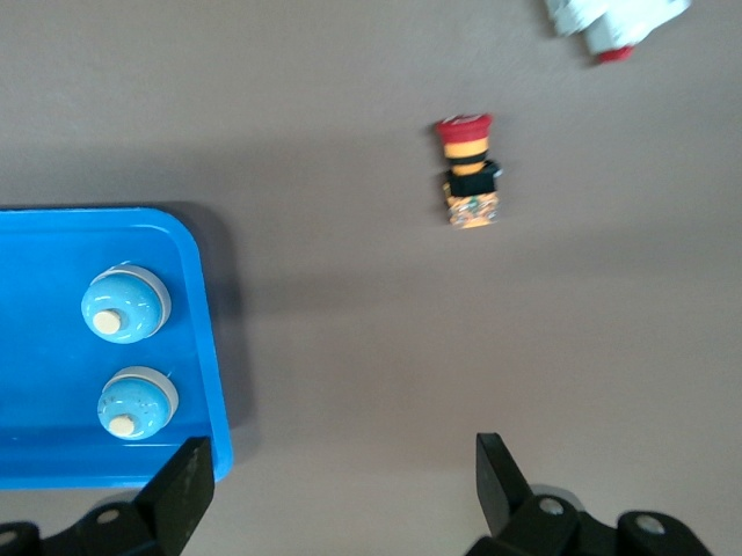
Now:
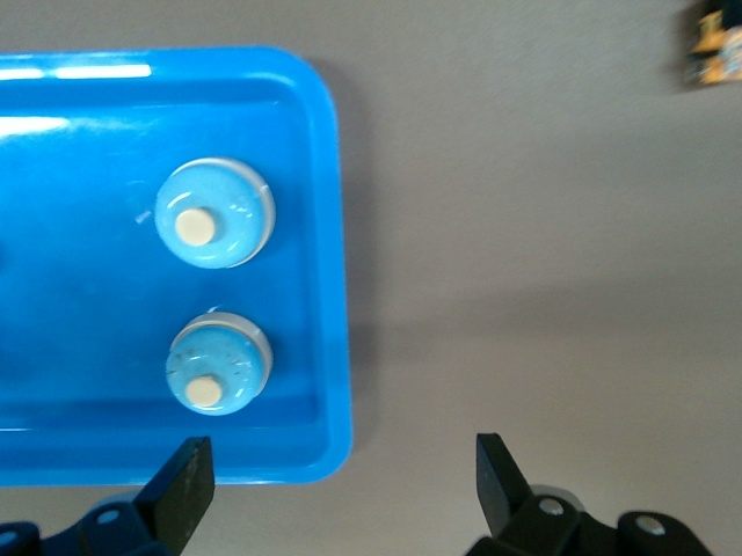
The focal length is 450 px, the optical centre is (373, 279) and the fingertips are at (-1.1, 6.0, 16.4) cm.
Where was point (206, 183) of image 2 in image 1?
[115, 290]
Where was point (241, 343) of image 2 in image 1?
[149, 390]
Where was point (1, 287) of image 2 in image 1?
out of view
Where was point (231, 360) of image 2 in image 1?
[141, 403]
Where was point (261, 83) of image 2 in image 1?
[145, 229]
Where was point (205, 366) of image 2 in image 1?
[123, 408]
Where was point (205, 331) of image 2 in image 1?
[123, 383]
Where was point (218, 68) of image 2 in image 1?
[115, 221]
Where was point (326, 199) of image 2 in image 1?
[197, 300]
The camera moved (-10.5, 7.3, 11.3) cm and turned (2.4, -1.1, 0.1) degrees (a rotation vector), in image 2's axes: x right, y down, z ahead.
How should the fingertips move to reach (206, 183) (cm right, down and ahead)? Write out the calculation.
Same point in image 1: (115, 290)
Lens distortion: small
Without the rotation = (115, 290) rotated by (-2.4, 1.1, -0.1) degrees = (126, 309)
Parallax in y = 309 - 183 = 126 px
Pixels from centre = 309 - 279 = 30 px
Depth = (focal length * move down - pixels from centre * move ahead) / parallax = (450 * 7.3 - 30 * 11.3) / 126 = (3285 - 339) / 126 = 2946 / 126 = 23.4 cm
Right of the camera = (x - centre x) * depth / focal length = (206 - 373) * 23.4 / 450 = -8.7 cm
Down from the camera = (y - centre y) * depth / focal length = (183 - 279) * 23.4 / 450 = -5.0 cm
From the fingertips = (right, down, depth) - fingertips = (-8.7, -5.0, 23.4) - (-1.1, 6.0, 16.4) = (-7.6, -11.0, 7.0) cm
If I closed now, would that point be between the fingertips? no
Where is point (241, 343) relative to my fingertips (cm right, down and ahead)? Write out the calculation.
Same point in image 1: (149, 390)
Lens distortion: small
Without the rotation = (149, 390) rotated by (-2.4, 1.1, -0.1) degrees = (157, 409)
Parallax in x = 157 - 241 = -84 px
Pixels from centre = 157 - 373 = -216 px
Depth = (focal length * move right - pixels from centre * move ahead) / parallax = (450 * (-10.5) - (-216) * 11.3) / (-84) = (-4725 - (-2440.8)) / (-84) = -2284.2 / (-84) = 27.2 cm
Right of the camera = (x - centre x) * depth / focal length = (241 - 373) * 27.2 / 450 = -8.0 cm
Down from the camera = (y - centre y) * depth / focal length = (343 - 279) * 27.2 / 450 = 3.9 cm
From the fingertips = (right, down, depth) - fingertips = (-8.0, 3.9, 27.2) - (-1.1, 6.0, 16.4) = (-6.9, -2.1, 10.8) cm
If I closed now, would that point be between the fingertips? no
